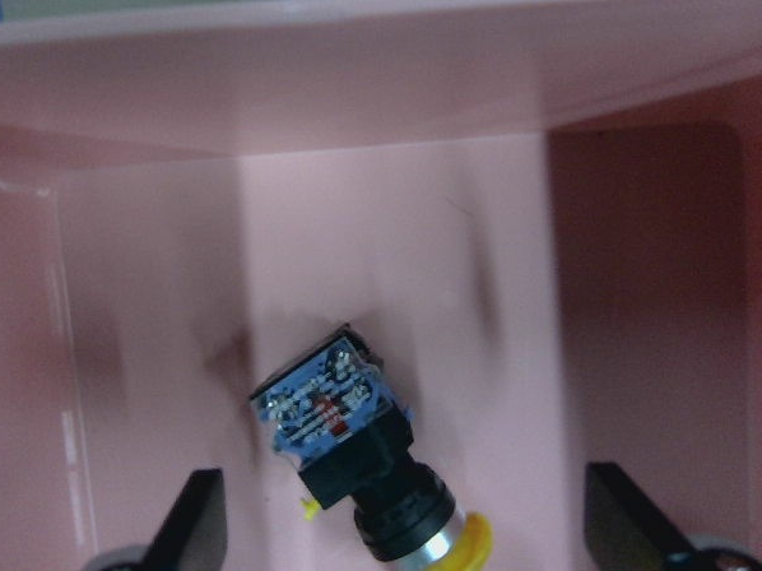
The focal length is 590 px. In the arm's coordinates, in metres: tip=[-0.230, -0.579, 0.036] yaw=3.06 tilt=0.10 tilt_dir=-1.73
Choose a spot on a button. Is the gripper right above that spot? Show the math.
Button: pixel (337, 412)
Going straight down, the gripper lands at: (400, 475)
Gap right in the image ≈ -0.017 m
Gap up in the image ≈ 0.019 m
Image right, in the arm's axes = (cos(yaw), sin(yaw)) = (cos(3.06), sin(3.06)) = (-0.997, 0.082)
Image up, in the arm's axes = (-sin(yaw), cos(yaw)) = (-0.082, -0.997)
Move = gap right × image right + gap up × image up = -0.017 × (-0.997, 0.082) + 0.019 × (-0.082, -0.997) = (0.015, -0.020) m
New position = tip + move = (-0.230, -0.579) + (0.015, -0.020) = (-0.215, -0.599) m
Length of the move = √(0.015² + (-0.020)²) = 0.025 m
Lined up (within 0.02 m)? 0.025 ≥ 0.02, so no
